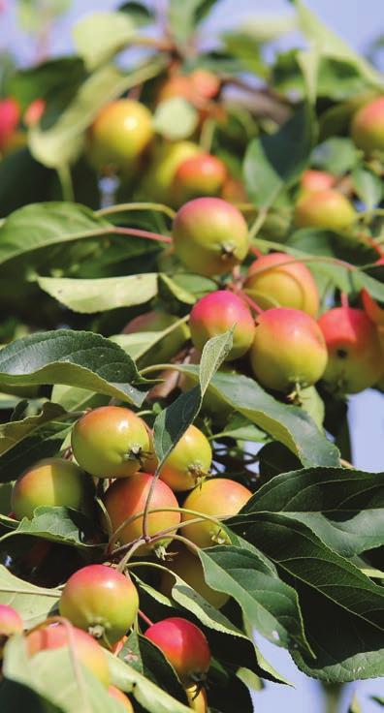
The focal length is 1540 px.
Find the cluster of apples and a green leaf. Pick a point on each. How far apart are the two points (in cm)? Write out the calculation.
Cluster of apples: at (122, 522), depth ≈ 51.8 cm
Green leaf: at (272, 417), depth ≈ 56.1 cm
Difference across the image ≈ 6.3 cm
Depth difference = 56.1 - 51.8 = 4.3 cm
Distance = sqrt(difference across the image^2 + depth difference^2) = sqrt(6.3^2 + 4.3^2) = 7.6 cm
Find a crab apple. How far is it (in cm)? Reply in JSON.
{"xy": [287, 350], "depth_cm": 58.6}
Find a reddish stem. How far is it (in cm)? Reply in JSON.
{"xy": [142, 234], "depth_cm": 69.9}
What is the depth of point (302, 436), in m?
0.562
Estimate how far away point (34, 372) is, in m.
0.520
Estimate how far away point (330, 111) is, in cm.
81.3
